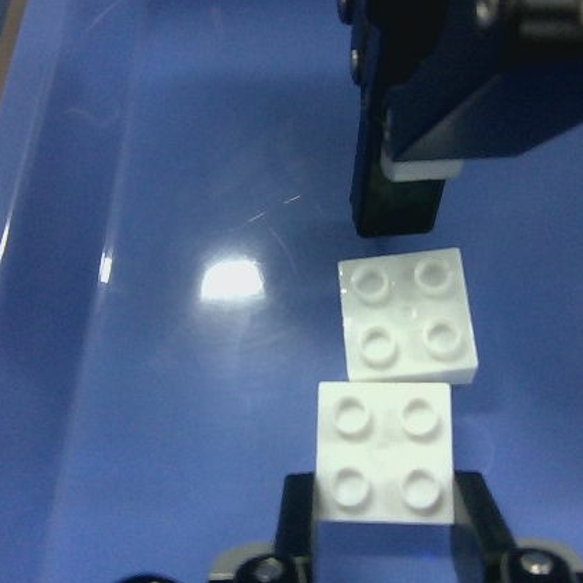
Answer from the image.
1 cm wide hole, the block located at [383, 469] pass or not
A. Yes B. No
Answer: B. No
